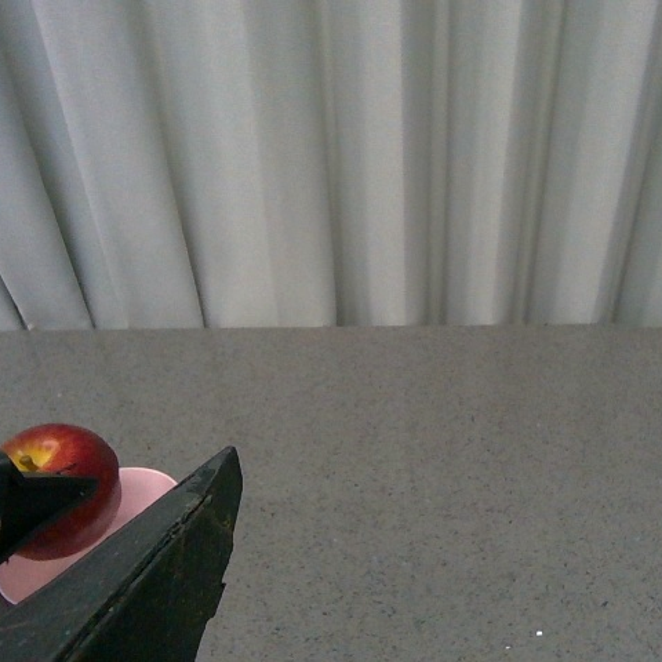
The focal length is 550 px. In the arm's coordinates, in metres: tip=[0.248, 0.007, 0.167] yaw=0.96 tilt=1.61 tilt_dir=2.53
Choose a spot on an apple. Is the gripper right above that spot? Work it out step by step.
Apple: pixel (61, 448)
Spot straight below the gripper: below the image
Offset right in the image ≈ -0.237 m
Offset up in the image ≈ 0.198 m
Image right, in the arm's axes = (cos(yaw), sin(yaw)) = (cos(0.96), sin(0.96)) = (0.574, 0.819)
Image up, in the arm's axes = (-sin(yaw), cos(yaw)) = (-0.819, 0.574)
Move = offset right × image right + offset up × image up = -0.237 × (0.574, 0.819) + 0.198 × (-0.819, 0.574) = (-0.298, -0.080) m
Target = tip + move = (0.248, 0.007) + (-0.298, -0.080) = (-0.050, -0.073) m
Distance to move = √((-0.298)² + (-0.080)²) = 0.309 m
Lined up (within 0.02 m)? 0.309 ≥ 0.02, so no
